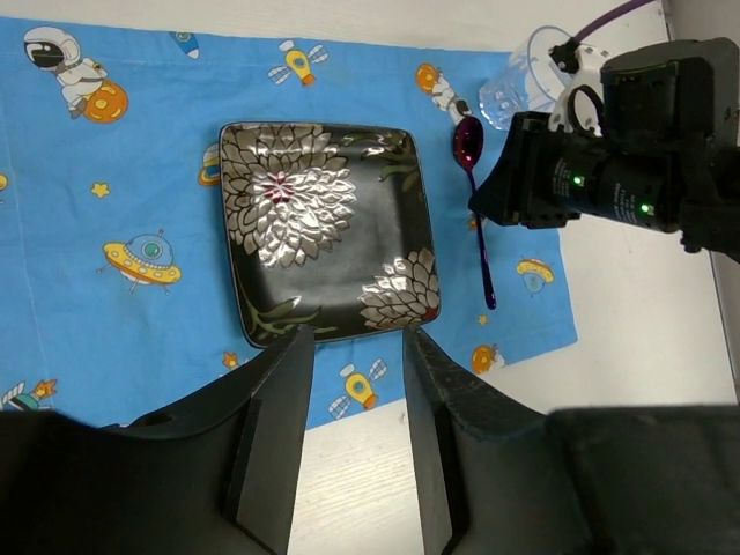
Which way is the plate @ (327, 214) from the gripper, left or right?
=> left
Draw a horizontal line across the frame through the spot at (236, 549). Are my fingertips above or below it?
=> above
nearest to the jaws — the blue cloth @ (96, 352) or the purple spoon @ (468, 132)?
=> the blue cloth
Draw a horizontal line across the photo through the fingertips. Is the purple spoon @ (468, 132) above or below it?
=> above
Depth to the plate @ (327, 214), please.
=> 41.5 centimetres
